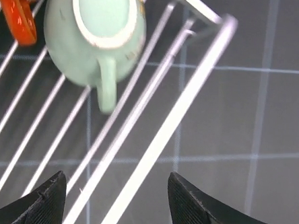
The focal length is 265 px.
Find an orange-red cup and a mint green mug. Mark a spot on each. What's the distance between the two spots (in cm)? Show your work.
Orange-red cup: at (15, 0), depth: about 17.0 cm
Mint green mug: at (105, 31), depth: about 17.1 cm
Offset in the image plane: about 6.2 cm
Depth offset = 17.1 - 17.0 = 0.1 cm
Total distance = sqrt(offset in the image plane^2 + depth offset^2) = sqrt(6.2^2 + 0.1^2) = 6.2 cm
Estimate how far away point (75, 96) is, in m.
0.276
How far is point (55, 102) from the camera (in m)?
0.272
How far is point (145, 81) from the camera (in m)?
0.288
